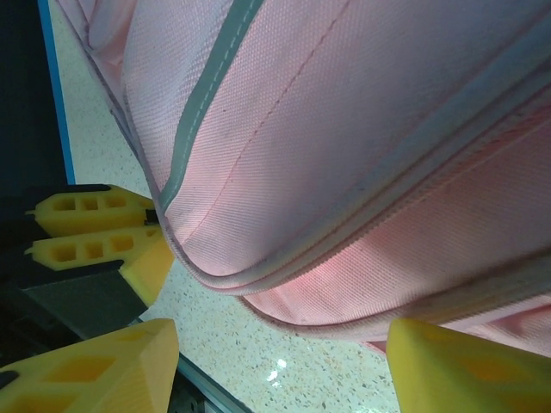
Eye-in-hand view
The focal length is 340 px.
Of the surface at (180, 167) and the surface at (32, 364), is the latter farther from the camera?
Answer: No.
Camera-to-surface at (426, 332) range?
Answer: Approx. 79mm.
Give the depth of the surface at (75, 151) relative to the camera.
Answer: Approx. 526mm.
